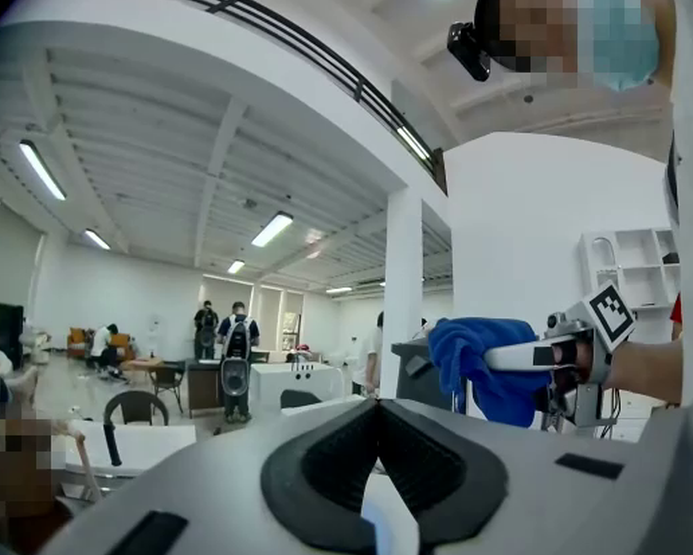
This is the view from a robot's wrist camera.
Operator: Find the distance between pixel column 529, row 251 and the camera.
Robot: 155.1 centimetres
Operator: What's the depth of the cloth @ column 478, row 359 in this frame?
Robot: 17.0 centimetres
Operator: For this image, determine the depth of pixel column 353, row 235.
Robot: 294.6 centimetres
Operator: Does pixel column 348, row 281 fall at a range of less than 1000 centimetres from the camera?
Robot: yes
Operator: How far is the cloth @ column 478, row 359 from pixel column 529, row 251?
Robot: 220.3 centimetres
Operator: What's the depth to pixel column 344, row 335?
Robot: 547.6 centimetres
